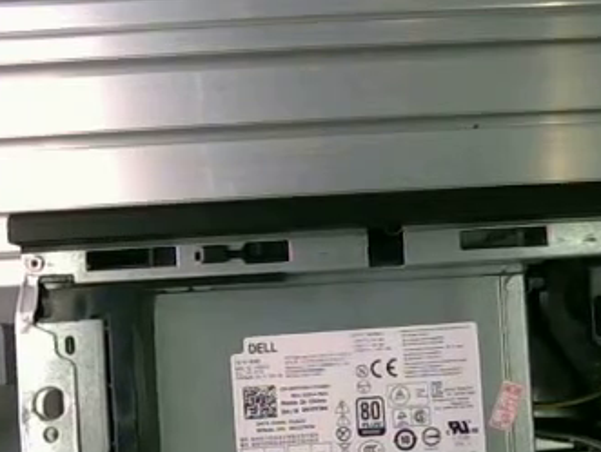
### camera-to-surface at column 260, row 55 minus camera-to-surface at column 135, row 338? A rough figure will do.
0.18 meters.

### The surface at column 77, row 144 closer than 0.2 meters to the lens?
No.

### How much farther off is the surface at column 589, row 124 than the surface at column 40, row 393? A rough figure will do.
0.19 meters.

### Give me the direct distance from the surface at column 135, row 338 to the surface at column 384, row 48. A rough figure will do.
0.24 meters.

